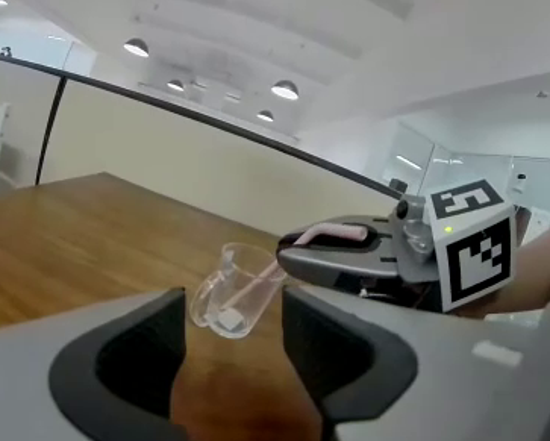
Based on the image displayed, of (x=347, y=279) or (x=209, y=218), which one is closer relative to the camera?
(x=347, y=279)

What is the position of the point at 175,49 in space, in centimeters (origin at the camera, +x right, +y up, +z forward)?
(-224.3, 390.1, 399.3)

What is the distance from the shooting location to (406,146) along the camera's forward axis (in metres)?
3.75

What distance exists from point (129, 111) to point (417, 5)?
3.99 meters

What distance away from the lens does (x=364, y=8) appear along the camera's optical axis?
2489mm

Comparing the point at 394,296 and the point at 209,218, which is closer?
the point at 394,296

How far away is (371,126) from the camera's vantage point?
11.877 feet

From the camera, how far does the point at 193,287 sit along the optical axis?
1.096 feet

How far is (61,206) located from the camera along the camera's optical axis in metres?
0.33

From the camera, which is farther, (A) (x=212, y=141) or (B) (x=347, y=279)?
(A) (x=212, y=141)

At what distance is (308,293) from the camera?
0.363ft

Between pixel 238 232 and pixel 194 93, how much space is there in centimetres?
573.9

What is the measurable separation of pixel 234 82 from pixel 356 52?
10.242 ft

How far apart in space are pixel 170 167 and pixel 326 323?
2.238 feet

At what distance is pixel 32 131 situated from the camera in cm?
50.3

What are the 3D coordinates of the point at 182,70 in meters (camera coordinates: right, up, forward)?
(-2.241, 3.680, 4.561)

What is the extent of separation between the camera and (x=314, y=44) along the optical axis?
3552 millimetres

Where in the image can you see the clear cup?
(237,288)
